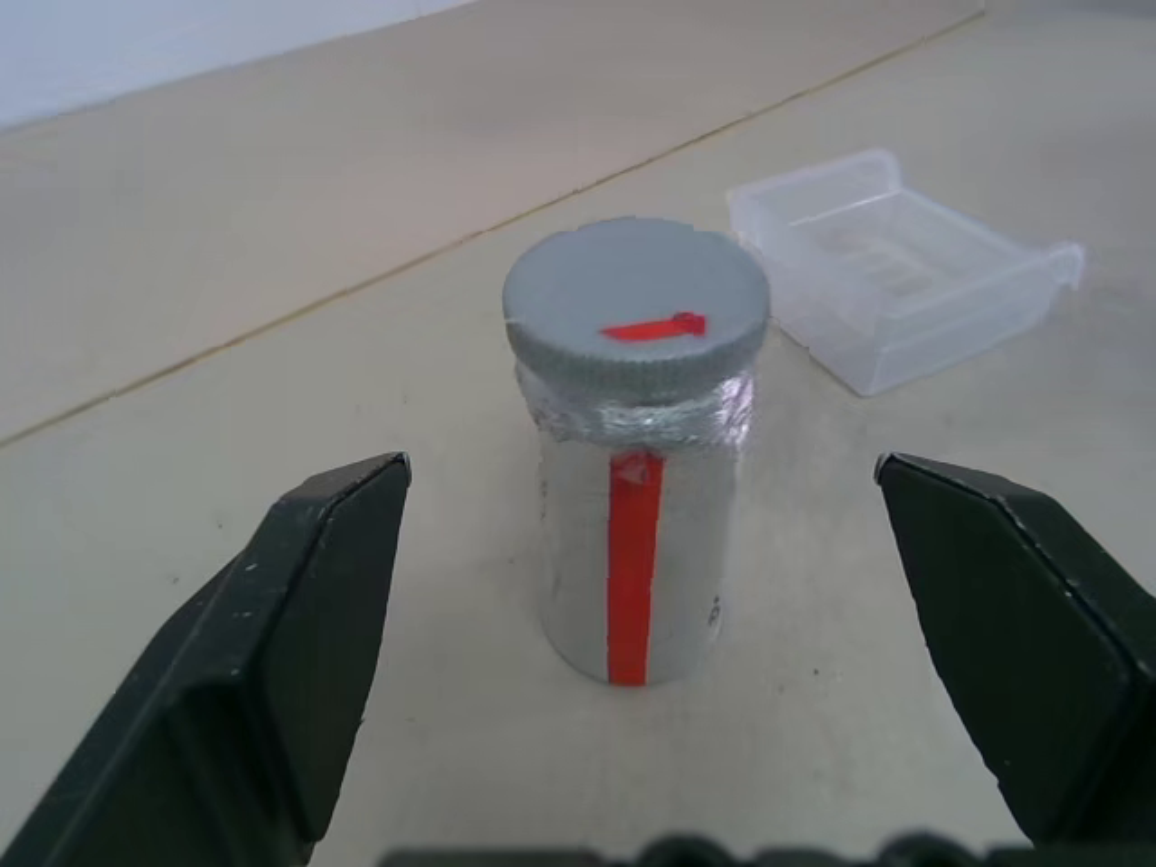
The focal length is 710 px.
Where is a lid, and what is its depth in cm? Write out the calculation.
Pixel: (636, 300)
Opposite edges: (504, 300), (767, 316)
Size in pixels = sqrt((767 - 504)^2 + (316 - 300)^2) = 263 px
Actual size: about 5.1 cm
Distance = focal length * actual size / size in pixels = 710 * 5.1 / 263 = 13.8 cm
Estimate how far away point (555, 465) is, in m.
0.152
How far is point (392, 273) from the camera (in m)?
0.346
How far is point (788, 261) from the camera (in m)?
0.275
